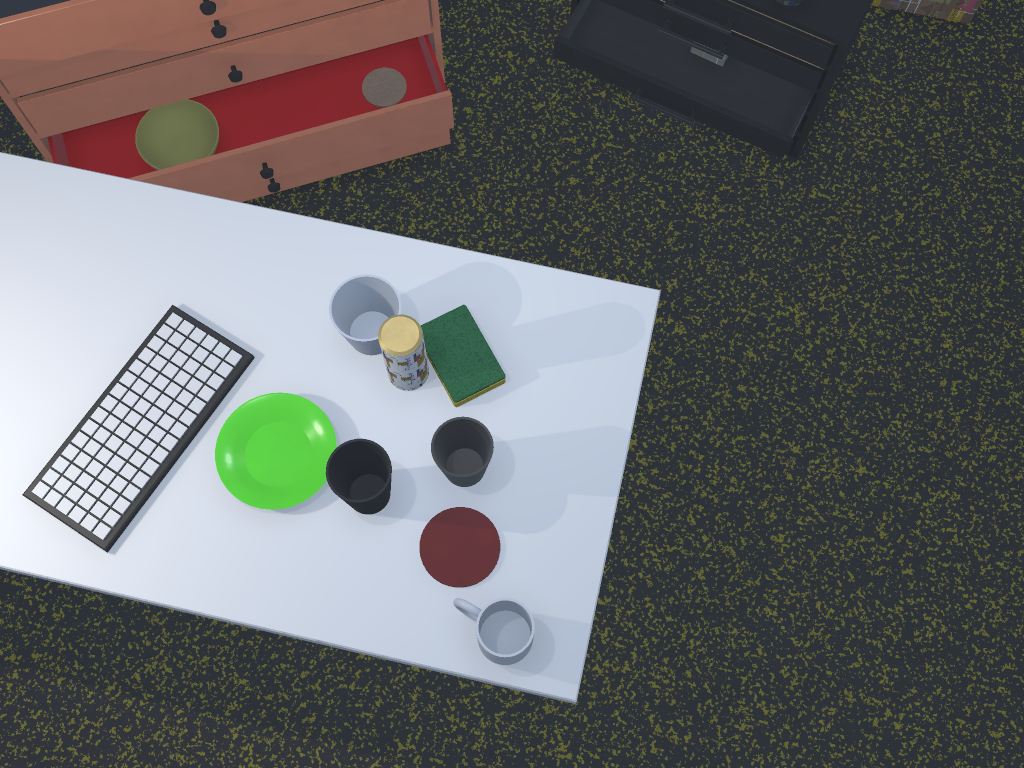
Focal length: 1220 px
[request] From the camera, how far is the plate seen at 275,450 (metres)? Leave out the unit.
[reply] 1.53
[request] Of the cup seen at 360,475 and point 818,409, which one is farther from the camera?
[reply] point 818,409
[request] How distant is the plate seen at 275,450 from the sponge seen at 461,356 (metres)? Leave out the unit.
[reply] 0.26
